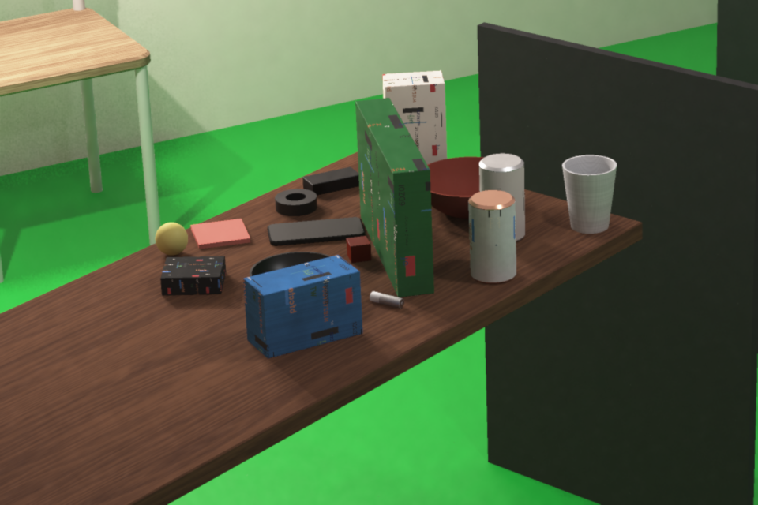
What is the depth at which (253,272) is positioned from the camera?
133.01 inches

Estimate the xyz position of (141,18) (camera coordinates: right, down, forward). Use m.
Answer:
(-0.588, -0.580, 5.848)

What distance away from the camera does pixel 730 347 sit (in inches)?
154.23

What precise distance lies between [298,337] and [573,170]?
0.583m

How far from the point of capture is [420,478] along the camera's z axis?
4.354 meters

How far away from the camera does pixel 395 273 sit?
3.350m

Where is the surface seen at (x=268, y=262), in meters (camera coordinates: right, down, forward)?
(-0.160, 0.014, 3.412)

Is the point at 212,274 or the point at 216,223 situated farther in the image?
the point at 216,223

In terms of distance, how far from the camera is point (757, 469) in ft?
14.225

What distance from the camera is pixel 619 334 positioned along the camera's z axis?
4.073 meters

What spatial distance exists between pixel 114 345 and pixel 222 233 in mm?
380

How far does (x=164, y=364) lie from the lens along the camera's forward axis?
318.3 centimetres

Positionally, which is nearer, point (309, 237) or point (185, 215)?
point (309, 237)

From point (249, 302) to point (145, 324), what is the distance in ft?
0.608

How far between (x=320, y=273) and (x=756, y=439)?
1.501m

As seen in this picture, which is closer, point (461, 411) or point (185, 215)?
point (461, 411)

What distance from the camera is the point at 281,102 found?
240.72 inches

